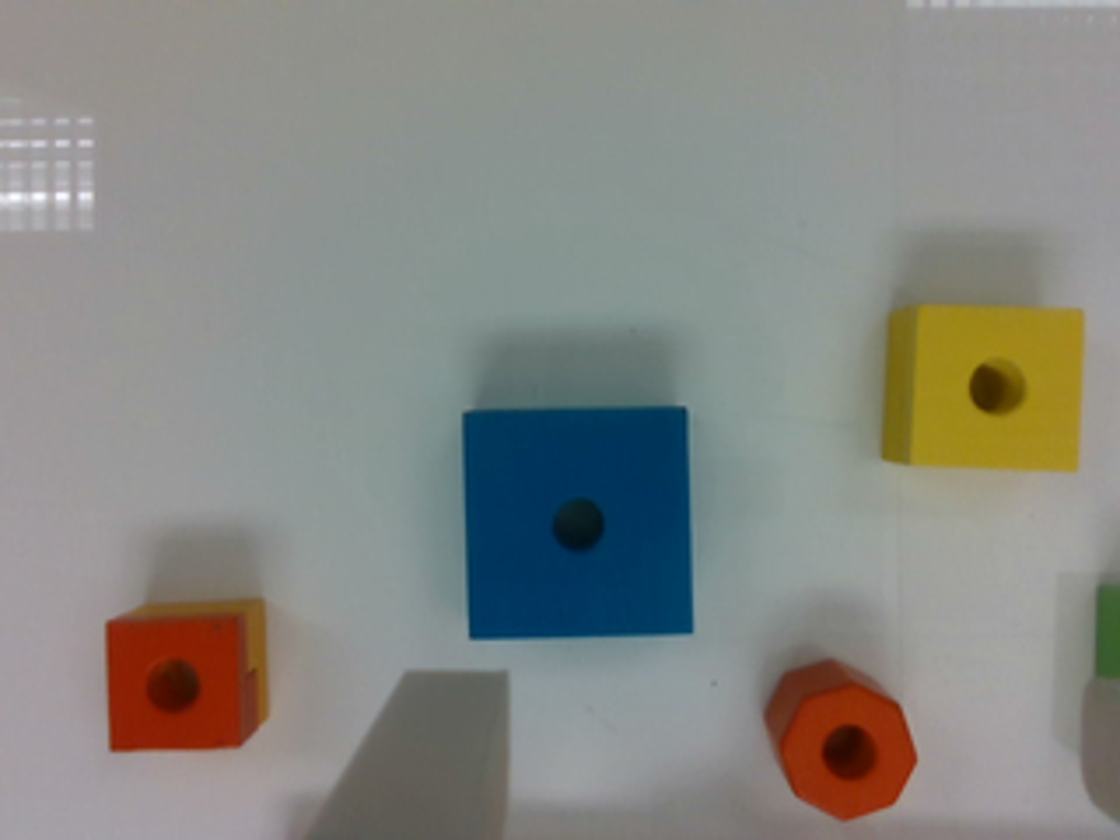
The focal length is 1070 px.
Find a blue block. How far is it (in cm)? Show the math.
Pixel: (579, 495)
Endpoints: (575, 412), (580, 636)
Size in the image = sqrt((580 - 575)**2 + (636 - 412)**2) = 224 px
Physical size ~ 6.9 cm
Distance from the camera = focal length * physical size / size in the image = 1070 * 6.9 / 224 = 33.0 cm
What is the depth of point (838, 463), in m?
0.356
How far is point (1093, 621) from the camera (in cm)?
35.7
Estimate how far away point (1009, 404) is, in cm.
33.3
